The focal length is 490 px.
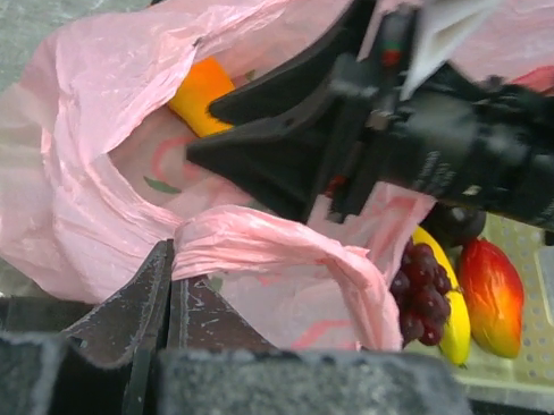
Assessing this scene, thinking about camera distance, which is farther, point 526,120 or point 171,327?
point 526,120

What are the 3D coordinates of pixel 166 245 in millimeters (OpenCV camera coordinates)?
(-30, 10, 129)

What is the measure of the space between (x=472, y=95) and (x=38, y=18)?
38.5 centimetres

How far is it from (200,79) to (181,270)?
340mm

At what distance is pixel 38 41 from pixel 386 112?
35.5 centimetres

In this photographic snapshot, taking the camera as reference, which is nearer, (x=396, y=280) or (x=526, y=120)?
(x=526, y=120)

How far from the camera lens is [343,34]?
244mm

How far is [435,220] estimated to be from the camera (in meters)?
0.518

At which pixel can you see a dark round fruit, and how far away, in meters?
(456, 223), 0.512 meters

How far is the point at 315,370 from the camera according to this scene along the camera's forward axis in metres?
0.034

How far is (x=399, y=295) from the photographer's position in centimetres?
41.9

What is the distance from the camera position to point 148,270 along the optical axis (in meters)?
0.112

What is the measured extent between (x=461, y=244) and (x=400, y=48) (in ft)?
1.202

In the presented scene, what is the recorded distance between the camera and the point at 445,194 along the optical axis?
0.238 meters

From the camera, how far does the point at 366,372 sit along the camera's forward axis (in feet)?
0.113

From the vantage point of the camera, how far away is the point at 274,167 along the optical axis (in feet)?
0.826

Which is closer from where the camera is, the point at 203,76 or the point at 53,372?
the point at 53,372

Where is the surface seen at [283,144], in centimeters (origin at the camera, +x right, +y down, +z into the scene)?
(0.2, -3.0, 23.7)
